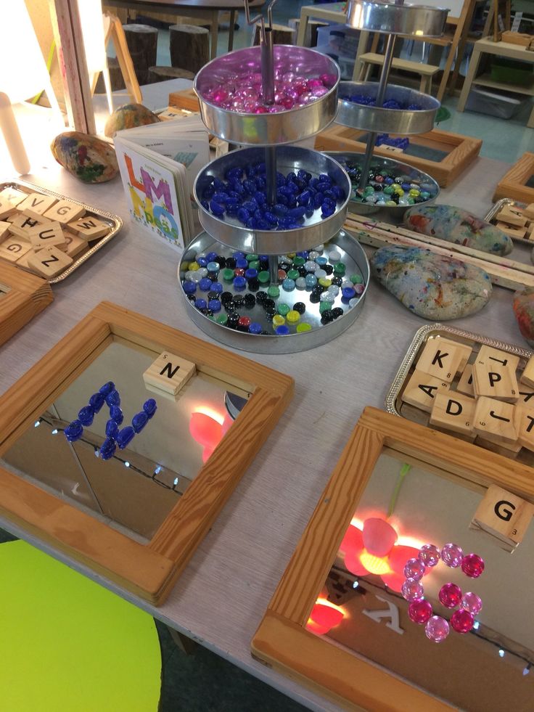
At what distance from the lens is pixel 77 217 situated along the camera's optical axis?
0.95 metres

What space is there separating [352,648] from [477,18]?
3.72m

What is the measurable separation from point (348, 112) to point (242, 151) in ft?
0.88

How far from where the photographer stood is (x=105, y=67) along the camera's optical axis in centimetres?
118

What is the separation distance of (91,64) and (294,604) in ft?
3.93

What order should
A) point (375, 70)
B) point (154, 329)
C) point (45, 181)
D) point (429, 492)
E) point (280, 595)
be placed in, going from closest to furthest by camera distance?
1. point (280, 595)
2. point (429, 492)
3. point (154, 329)
4. point (45, 181)
5. point (375, 70)

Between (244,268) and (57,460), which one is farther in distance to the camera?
(244,268)

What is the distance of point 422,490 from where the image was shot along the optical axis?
0.61 m

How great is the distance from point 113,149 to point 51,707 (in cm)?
99

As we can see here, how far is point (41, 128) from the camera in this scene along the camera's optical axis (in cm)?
126

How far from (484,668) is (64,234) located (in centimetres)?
89

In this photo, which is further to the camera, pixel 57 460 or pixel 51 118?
pixel 51 118

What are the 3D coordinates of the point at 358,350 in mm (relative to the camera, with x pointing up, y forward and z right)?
(9, 781, 141)

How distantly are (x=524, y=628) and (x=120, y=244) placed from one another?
847mm

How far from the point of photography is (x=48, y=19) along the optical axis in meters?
1.22

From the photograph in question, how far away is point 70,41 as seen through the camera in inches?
41.0

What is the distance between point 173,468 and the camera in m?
0.61

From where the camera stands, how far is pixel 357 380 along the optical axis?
2.42ft

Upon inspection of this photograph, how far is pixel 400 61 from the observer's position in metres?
2.73

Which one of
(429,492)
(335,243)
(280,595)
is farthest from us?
(335,243)

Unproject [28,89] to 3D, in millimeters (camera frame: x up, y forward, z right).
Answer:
(562, 1075, -503)

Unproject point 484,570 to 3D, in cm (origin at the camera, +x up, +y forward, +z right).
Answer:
(-23, 55, 24)

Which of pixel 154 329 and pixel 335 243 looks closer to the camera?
pixel 154 329
